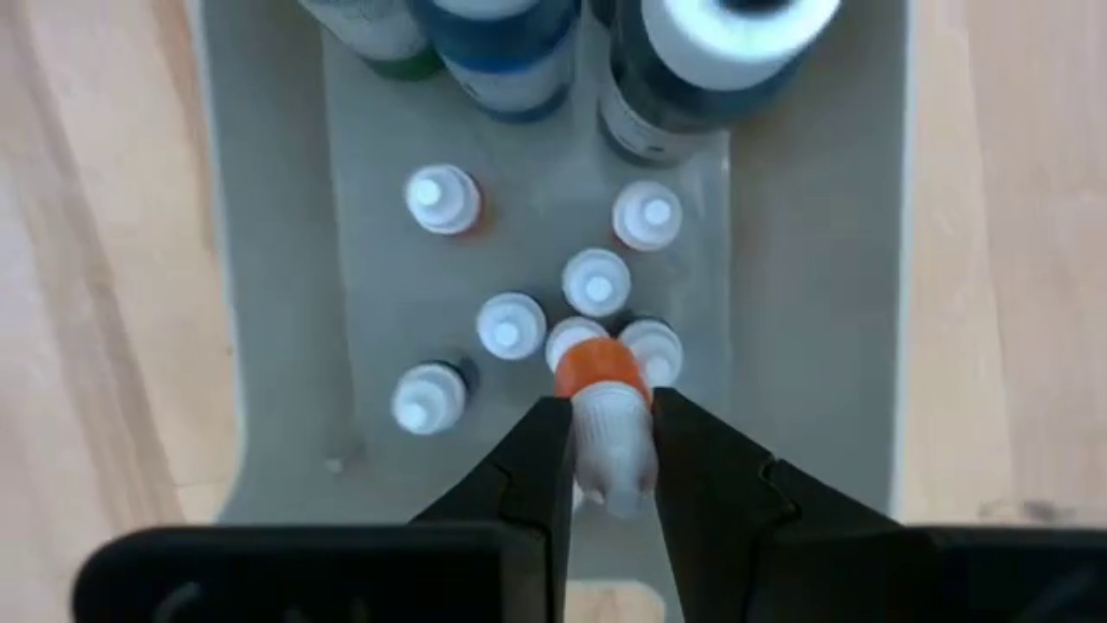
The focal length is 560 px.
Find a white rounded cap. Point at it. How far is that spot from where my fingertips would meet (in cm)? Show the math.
Where the fingertips would meet: pixel (611, 409), depth ≈ 10.9 cm
White rounded cap: pixel (509, 319), depth ≈ 13.7 cm
Ahead = object depth - fingertip depth = 13.7 - 10.9 = 2.8 cm
Right of the fingertips ≈ -2.2 cm
Down from the fingertips ≈ -1.7 cm
Total distance = √(ahead² + right² + down²) = √(2.8² + (-2.2)² + (-1.7)²) = 3.9 cm
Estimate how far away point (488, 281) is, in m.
0.177
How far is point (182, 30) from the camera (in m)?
0.169
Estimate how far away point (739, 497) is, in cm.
6.5
